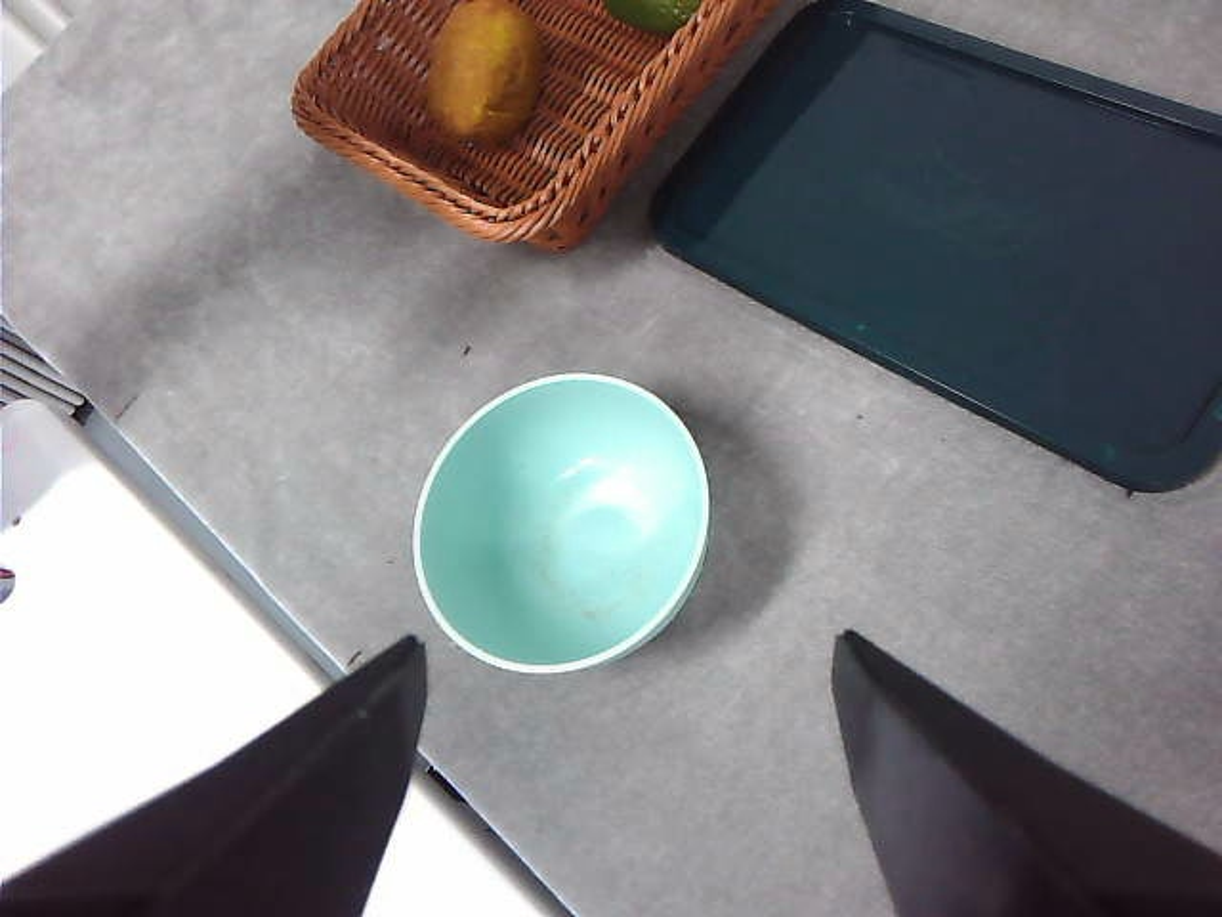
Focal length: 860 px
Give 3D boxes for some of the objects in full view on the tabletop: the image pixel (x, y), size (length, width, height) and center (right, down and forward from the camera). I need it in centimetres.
- mint green bowl: [564, 524], [11.7, 10.6, 5.8], [-1.5, 2.9, 35.3] cm

